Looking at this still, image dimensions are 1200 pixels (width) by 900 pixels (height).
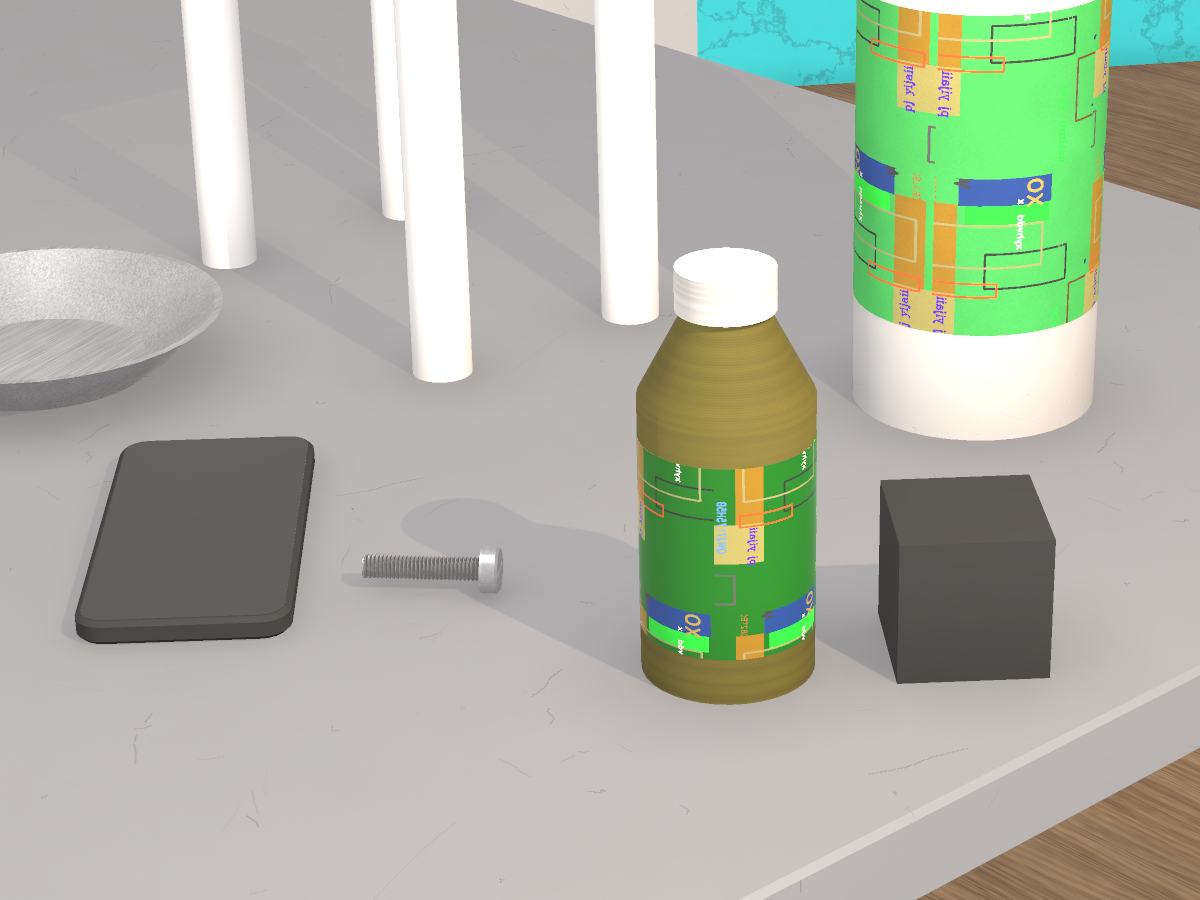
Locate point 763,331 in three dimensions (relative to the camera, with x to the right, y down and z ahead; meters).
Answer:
(0.047, -0.034, 0.856)

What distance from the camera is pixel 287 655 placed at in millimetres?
923

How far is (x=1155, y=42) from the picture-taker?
3870mm

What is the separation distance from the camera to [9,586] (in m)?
0.97

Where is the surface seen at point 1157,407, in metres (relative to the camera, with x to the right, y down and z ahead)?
(0.202, -0.015, 1.081)

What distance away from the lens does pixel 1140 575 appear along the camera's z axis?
959 mm

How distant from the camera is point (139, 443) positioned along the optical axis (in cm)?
105.3

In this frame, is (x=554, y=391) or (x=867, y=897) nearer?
(x=867, y=897)

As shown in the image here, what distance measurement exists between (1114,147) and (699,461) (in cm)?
280.7

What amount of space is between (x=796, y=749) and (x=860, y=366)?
9.84 inches

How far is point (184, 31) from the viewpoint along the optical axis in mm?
1198

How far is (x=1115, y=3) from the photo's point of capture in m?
3.84

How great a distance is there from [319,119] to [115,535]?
467mm

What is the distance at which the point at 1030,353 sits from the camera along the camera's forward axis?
1.05 meters

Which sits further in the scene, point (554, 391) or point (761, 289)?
point (554, 391)

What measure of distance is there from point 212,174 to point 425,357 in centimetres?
15.8

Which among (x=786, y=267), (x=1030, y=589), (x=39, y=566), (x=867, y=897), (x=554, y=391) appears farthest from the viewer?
(x=786, y=267)
